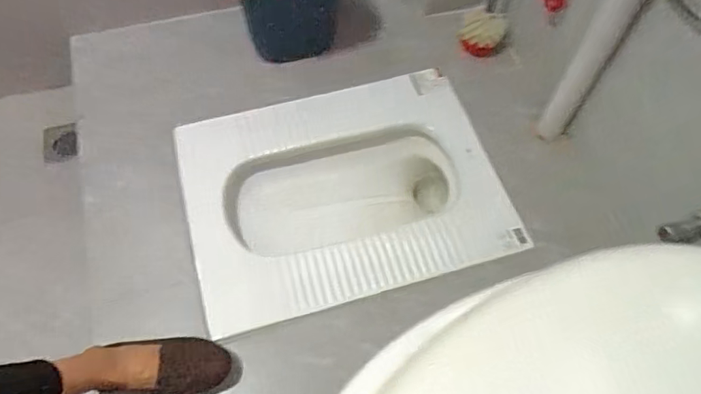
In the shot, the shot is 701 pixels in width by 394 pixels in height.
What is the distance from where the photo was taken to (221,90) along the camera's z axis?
115.8cm

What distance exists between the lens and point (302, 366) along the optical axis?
0.809 m

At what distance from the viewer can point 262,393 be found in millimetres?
792

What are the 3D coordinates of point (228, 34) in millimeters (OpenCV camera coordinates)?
(-272, -361, 1134)

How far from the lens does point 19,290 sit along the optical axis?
3.323 ft

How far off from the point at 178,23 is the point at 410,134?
0.595 meters

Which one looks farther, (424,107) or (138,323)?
(424,107)

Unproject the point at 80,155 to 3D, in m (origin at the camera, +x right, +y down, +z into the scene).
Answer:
(-0.606, -0.092, 1.141)

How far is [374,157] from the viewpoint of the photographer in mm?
1095

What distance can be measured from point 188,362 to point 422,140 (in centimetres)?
64.5

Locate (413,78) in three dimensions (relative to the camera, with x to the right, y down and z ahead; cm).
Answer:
(13.7, -25.8, 111.6)

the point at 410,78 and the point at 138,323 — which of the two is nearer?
the point at 138,323

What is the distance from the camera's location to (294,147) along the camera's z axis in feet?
3.376

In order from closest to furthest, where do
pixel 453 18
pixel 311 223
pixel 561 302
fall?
pixel 561 302 → pixel 311 223 → pixel 453 18

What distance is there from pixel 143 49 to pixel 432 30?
661 mm

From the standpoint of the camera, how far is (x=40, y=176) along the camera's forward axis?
1.091 metres

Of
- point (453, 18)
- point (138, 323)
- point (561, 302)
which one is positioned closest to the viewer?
point (561, 302)

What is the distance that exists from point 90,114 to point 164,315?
1.696 ft

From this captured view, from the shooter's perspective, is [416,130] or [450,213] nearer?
[450,213]

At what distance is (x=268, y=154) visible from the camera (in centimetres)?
101.1

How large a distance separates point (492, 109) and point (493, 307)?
0.767 m

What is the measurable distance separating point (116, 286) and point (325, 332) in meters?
0.442

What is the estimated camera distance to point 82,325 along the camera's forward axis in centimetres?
96.9
